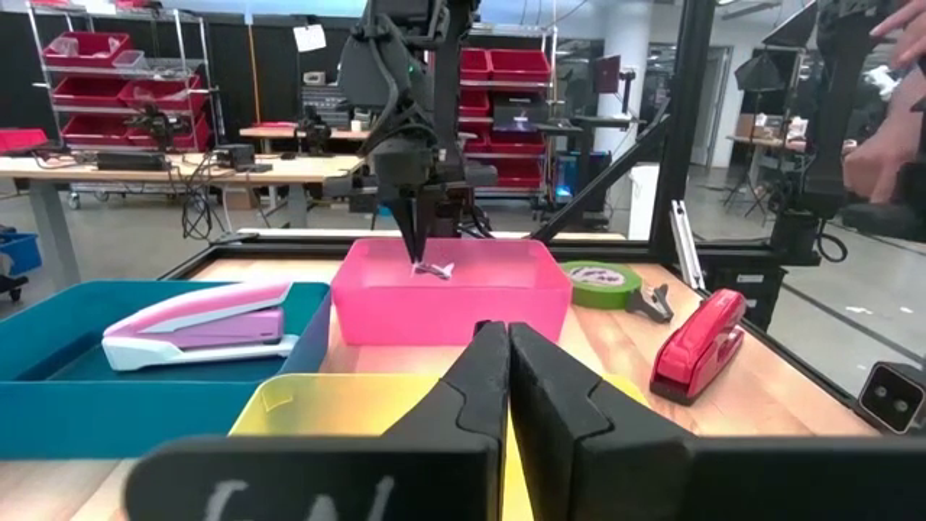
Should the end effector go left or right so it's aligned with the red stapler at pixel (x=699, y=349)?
Right
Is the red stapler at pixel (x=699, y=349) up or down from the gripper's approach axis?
Down
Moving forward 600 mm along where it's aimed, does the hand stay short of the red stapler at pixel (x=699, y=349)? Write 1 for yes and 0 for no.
0
